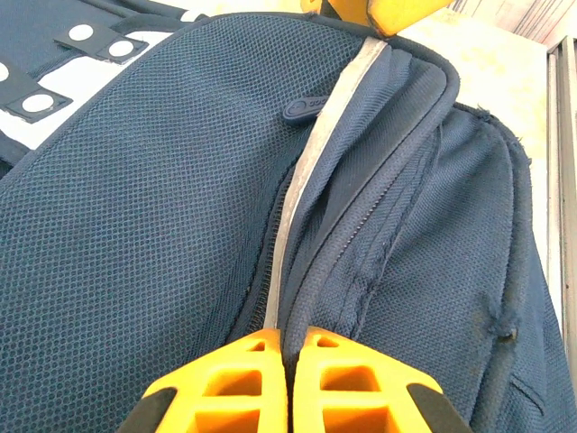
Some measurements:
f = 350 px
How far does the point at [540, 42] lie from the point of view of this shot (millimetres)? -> 531 millimetres
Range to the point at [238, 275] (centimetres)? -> 11.9 centimetres
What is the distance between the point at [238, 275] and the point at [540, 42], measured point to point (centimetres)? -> 64.2 centimetres
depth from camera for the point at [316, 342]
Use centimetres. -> 8.1 centimetres
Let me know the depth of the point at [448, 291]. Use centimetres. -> 11.0 centimetres
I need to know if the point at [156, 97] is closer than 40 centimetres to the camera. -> yes
